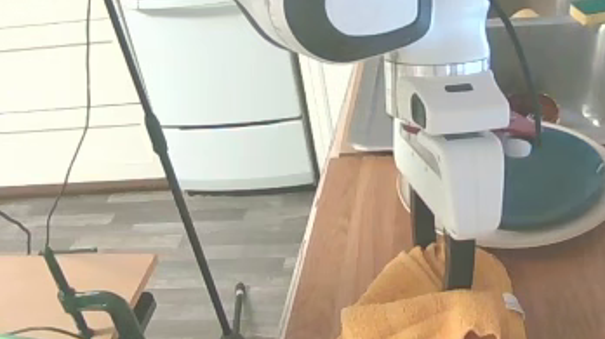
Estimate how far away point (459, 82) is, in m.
0.525
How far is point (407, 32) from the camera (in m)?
0.492
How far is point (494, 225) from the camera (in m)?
0.505
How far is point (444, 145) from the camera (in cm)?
49.5
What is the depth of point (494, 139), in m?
0.502
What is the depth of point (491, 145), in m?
0.499
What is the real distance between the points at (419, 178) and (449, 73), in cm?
10.7
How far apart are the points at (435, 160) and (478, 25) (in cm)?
11.2
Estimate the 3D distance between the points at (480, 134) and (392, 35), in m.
0.098
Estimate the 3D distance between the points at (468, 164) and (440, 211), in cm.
5.8
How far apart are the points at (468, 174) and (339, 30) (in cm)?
13.8
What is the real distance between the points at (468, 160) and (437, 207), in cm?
6.6
